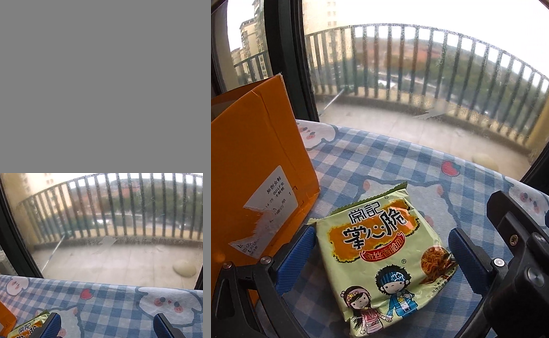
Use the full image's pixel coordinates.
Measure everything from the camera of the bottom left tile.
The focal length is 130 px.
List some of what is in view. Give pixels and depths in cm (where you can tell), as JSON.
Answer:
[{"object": "railed balcony", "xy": [129, 204], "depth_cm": 32.8}, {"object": "large window", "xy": [107, 219]}, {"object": "blue-checked cartoon tablecloth", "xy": [129, 325], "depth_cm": 14.5}]

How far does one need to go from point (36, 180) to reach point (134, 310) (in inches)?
17.97

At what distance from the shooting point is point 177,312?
0.141m

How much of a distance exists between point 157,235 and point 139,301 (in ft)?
0.809

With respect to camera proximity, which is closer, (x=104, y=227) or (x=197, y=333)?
(x=197, y=333)

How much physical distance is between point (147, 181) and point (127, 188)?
5.6 centimetres

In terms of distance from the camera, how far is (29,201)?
0.391m

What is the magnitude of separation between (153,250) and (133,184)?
0.210 meters

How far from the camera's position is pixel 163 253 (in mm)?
377

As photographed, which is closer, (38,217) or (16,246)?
(38,217)

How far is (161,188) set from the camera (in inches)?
10.70

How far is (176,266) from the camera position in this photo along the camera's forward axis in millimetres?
383

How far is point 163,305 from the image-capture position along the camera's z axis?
15.6cm

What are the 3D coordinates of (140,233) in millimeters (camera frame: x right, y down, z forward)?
(113, -66, 368)

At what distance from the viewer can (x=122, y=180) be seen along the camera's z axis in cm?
29.3

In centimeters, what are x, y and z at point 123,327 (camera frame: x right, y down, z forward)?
(2.8, 9.0, 14.4)

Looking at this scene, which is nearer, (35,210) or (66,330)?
(66,330)

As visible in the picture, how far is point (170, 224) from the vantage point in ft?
1.047
